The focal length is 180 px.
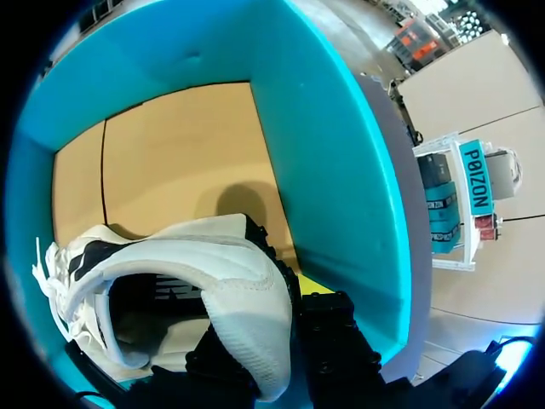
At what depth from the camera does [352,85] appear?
0.067 meters

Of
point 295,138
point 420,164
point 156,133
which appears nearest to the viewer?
point 295,138

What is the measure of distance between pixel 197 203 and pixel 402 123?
414 millimetres

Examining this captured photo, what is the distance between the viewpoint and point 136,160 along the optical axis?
143 millimetres

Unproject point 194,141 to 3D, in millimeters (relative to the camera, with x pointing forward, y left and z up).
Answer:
(166, 97, 73)

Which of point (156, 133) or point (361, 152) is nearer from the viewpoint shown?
point (361, 152)

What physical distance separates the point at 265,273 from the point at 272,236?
0.111 metres

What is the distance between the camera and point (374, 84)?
28.6cm

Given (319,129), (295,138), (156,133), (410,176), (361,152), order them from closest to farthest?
(361,152) < (319,129) < (295,138) < (156,133) < (410,176)

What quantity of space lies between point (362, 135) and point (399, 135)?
0.314 m

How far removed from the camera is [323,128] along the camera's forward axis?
0.097 m

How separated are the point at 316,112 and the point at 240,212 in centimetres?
11.9

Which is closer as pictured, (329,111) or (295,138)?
(329,111)

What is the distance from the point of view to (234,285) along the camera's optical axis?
0.065 meters

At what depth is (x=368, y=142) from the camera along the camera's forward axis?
0.230 feet

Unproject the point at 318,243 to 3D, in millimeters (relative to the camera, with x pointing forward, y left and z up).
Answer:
(140, -27, -27)

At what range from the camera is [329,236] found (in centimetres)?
12.3

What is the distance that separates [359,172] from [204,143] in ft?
0.524

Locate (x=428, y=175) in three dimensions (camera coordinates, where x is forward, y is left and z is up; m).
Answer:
(0.858, -0.920, 0.220)

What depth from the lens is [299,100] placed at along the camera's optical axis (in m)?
0.109

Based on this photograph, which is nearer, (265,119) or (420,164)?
(265,119)

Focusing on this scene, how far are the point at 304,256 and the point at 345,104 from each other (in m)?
0.140

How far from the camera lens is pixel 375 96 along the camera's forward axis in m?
0.277
